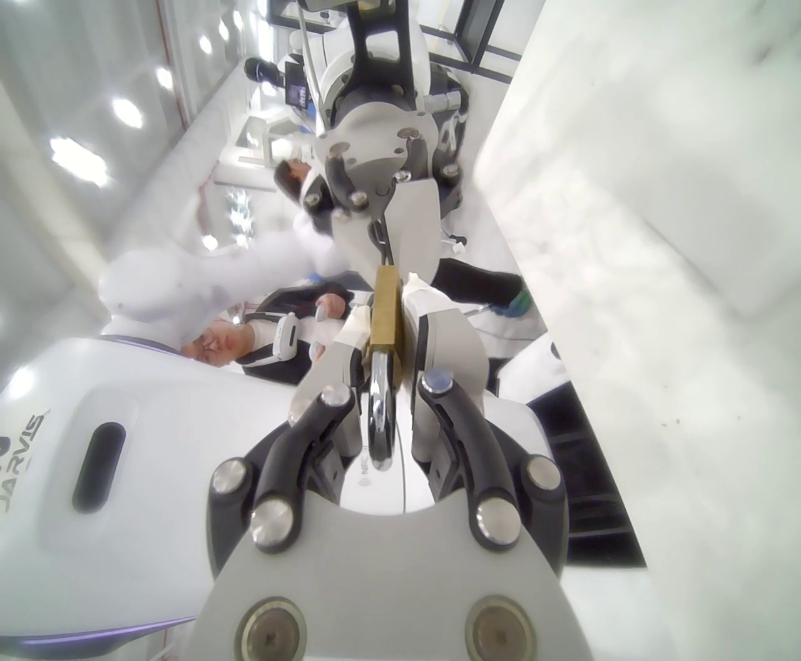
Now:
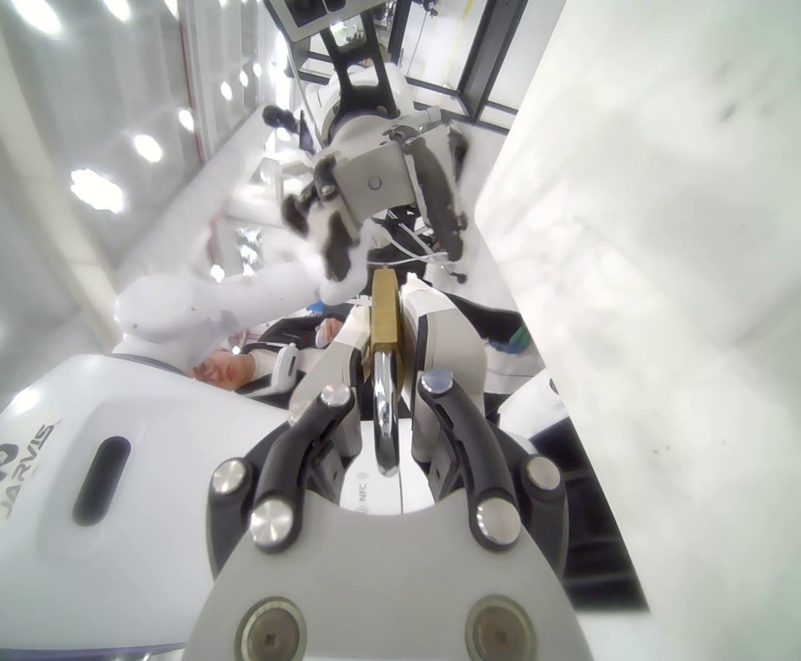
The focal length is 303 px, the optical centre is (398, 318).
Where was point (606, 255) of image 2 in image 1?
[619, 217]
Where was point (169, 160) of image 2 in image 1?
[151, 124]
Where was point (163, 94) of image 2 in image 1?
[139, 52]
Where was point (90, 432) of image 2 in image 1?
[82, 419]
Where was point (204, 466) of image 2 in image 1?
[204, 447]
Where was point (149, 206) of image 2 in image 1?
[134, 175]
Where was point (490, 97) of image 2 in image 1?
[491, 42]
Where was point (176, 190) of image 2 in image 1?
[160, 156]
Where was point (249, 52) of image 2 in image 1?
[228, 2]
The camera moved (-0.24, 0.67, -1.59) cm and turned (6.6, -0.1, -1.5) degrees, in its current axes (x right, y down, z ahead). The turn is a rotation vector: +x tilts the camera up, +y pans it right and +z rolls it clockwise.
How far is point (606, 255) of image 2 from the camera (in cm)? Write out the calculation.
Match in image 1: (619, 217)
Lens distortion: small
Corrected for the turn = (619, 217) rotated by (-6.6, 0.1, 1.5) degrees = (615, 260)
Disparity in x = 615 - 606 = 9 px, too small to triangulate
Estimated depth: about 26.7 cm
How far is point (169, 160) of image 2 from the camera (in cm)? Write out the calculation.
Match in image 1: (151, 124)
Lens distortion: too large to triangulate
Estimated depth: about 387.7 cm
